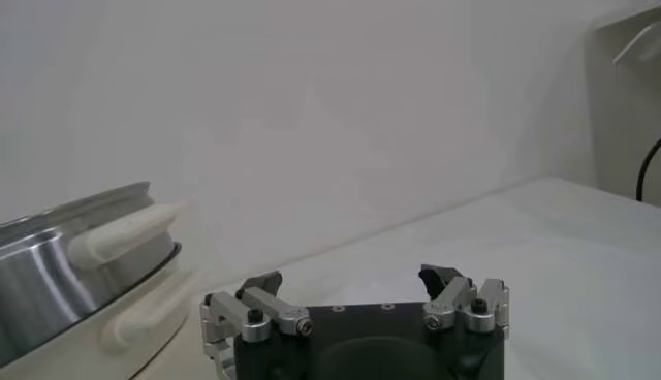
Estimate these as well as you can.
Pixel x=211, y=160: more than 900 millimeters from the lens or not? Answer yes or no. No
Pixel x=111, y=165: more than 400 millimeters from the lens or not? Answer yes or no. Yes
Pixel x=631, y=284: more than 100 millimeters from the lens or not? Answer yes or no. Yes
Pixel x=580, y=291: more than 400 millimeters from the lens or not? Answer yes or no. No
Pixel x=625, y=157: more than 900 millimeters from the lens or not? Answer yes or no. No
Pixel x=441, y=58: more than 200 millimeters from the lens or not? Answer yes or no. Yes
